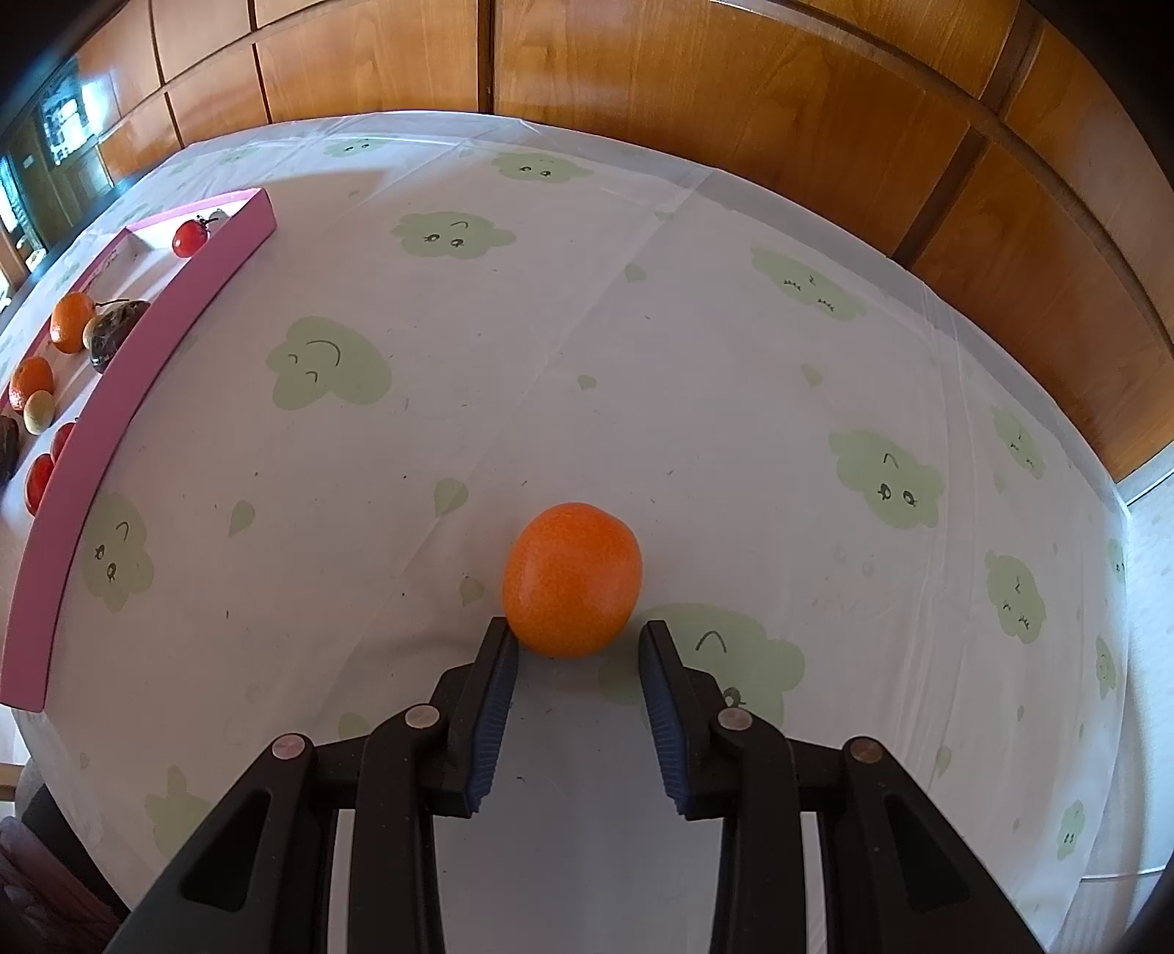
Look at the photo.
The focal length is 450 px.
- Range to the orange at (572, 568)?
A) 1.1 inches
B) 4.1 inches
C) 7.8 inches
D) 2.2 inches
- B)
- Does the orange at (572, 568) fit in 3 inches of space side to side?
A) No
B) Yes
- B)
